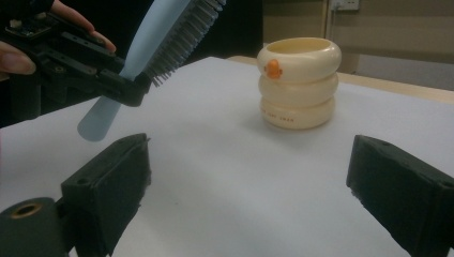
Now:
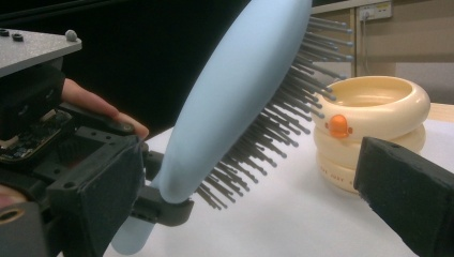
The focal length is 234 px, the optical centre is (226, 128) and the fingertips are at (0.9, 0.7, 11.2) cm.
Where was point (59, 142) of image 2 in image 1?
[48, 38]
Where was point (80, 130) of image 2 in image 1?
[64, 33]
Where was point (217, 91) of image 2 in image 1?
out of view
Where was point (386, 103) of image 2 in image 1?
[309, 51]
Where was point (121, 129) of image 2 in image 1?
[95, 40]
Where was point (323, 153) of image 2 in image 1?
[264, 97]
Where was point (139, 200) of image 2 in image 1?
[108, 79]
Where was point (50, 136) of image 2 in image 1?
[44, 29]
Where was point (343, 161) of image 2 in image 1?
[276, 100]
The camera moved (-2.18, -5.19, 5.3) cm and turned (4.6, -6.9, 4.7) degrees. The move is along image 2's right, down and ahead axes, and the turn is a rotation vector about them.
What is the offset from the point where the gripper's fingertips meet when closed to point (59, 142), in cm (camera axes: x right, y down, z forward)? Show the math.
Match in image 1: (48, 38)
Lens distortion: small
Corrected for the turn = (48, 38) rotated by (-4.6, 6.9, -4.7) degrees = (87, 77)
Disparity in y = 77 - 142 = -65 px
Pixels from centre = 77 - 128 = -51 px
Depth = (focal length * move down - pixels from centre * move ahead) / disparity = (234 * (-5.19) - (-51) * 5.3) / (-65) = (-1214.46 - (-270.3)) / (-65) = -944.16 / (-65) = 14.5 cm
Right of the camera ≈ -10.5 cm
Down from the camera ≈ 0.9 cm
Offset = (right, down, depth) - fingertips = (-10.5, 0.9, 14.5) - (0.9, 0.7, 11.2) = (-11.4, 0.2, 3.3) cm
Between the fingers? no
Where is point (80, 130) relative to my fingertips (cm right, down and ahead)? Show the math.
Match in image 1: (64, 33)
Lens distortion: small
Corrected for the turn = (64, 33) rotated by (-4.6, 6.9, -4.7) degrees = (100, 71)
Disparity in y = 71 - 130 = -59 px
Pixels from centre = 71 - 128 = -57 px
Depth = (focal length * move down - pixels from centre * move ahead) / disparity = (234 * (-5.19) - (-57) * 5.3) / (-59) = (-1214.46 - (-302.1)) / (-59) = -912.36 / (-59) = 15.5 cm
Right of the camera = (x - centre x) * depth / focal length = (80 - 226) * 15.5 / 234 = -9.7 cm
Down from the camera = (y - centre y) * depth / focal length = (130 - 128) * 15.5 / 234 = 0.1 cm
Offset = (right, down, depth) - fingertips = (-9.7, 0.1, 15.5) - (0.9, 0.7, 11.2) = (-10.6, -0.6, 4.3) cm
Between the fingers? no
